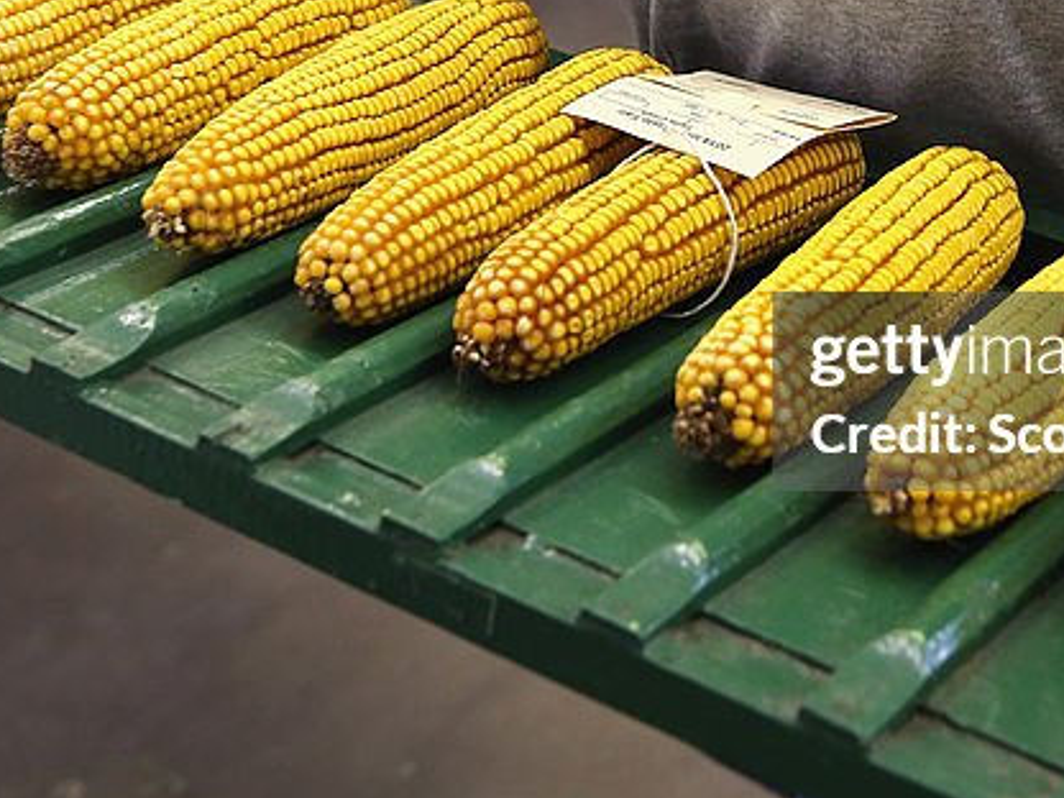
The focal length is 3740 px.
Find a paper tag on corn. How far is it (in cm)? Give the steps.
Location: (722, 116)
Edge pixels: (563, 108), (896, 116)
Size in the image = sqrt((896 - 563)^2 + (116 - 108)^2) = 333 px
Physical size: about 12.7 cm
Distance = focal length * physical size / size in the image = 3740 * 12.7 / 333 = 142.6 cm
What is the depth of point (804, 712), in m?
1.206
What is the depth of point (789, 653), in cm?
123.7
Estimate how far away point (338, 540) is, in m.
1.281
